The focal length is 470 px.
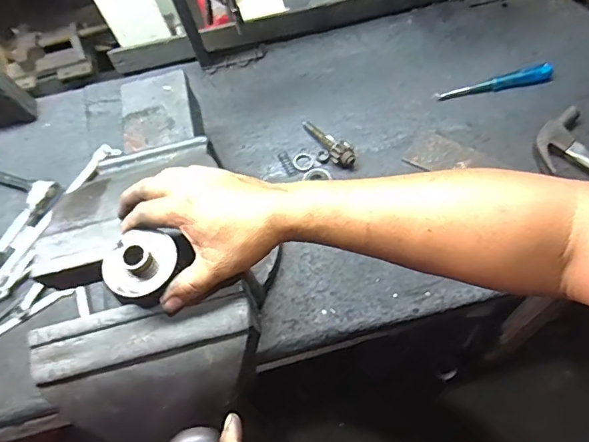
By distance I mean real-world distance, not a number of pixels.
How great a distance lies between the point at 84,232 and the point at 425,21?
0.755 metres

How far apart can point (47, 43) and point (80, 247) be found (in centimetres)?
89.3

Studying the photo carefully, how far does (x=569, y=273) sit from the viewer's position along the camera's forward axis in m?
0.348

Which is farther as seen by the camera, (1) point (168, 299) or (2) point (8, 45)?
(2) point (8, 45)

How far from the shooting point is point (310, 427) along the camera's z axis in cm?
135.1

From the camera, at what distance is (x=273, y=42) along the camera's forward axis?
3.082ft

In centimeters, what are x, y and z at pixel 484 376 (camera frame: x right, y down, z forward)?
(54.9, 45.0, 134.1)

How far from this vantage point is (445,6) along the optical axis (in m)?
0.932

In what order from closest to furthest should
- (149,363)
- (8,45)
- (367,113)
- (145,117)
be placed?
(149,363) → (145,117) → (367,113) → (8,45)

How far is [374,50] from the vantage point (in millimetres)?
911

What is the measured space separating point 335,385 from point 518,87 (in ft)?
3.069

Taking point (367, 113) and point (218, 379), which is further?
point (367, 113)

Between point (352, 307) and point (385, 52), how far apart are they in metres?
0.504

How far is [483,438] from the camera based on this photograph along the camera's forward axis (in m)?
1.274

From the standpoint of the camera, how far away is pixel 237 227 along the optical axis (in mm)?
411

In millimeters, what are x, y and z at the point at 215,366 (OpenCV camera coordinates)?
(-70, 129, 427)

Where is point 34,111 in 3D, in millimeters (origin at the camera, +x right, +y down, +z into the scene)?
(-479, -203, 907)

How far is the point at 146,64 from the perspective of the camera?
3.055 feet

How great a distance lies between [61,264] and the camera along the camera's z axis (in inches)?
18.51

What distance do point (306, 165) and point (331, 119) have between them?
110mm

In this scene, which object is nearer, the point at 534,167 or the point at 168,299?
the point at 168,299

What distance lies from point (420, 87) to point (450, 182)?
0.516 meters

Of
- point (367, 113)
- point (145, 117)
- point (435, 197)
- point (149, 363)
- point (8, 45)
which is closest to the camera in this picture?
point (435, 197)
